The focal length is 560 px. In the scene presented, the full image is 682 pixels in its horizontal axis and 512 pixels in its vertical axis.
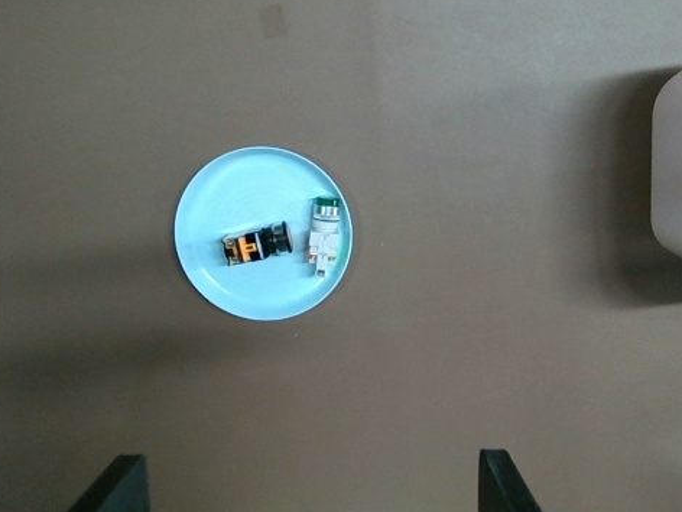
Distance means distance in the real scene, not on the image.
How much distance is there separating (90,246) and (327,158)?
0.893 ft

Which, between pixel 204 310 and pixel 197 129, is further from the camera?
pixel 204 310

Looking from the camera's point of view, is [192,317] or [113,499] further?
[192,317]

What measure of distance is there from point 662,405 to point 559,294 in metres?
0.195

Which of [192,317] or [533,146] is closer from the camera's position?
[533,146]

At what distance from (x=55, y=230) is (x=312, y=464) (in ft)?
1.290

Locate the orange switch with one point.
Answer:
(257, 248)

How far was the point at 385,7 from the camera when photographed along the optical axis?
0.550m

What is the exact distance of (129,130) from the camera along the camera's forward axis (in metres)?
0.577

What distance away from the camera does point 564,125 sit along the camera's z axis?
0.577 meters

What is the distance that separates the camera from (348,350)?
63.5cm

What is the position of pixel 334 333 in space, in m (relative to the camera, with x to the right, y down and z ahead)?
(-0.007, 0.087, 0.631)

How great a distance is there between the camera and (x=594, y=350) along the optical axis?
63.7cm

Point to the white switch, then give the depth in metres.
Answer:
[322, 232], 0.571 metres

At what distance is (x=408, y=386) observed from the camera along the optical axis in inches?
25.45

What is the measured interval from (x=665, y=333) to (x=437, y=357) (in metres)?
0.264

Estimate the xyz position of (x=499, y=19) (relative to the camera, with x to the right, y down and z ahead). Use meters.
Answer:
(0.158, -0.237, 0.553)

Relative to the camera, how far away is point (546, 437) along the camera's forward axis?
0.663 metres

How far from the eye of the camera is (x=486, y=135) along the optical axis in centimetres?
58.0
